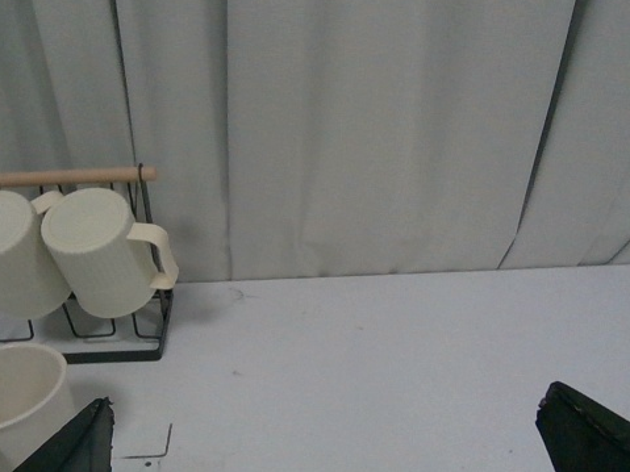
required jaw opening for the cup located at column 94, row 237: 8.4 cm
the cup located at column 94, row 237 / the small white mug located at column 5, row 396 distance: 14.0 cm
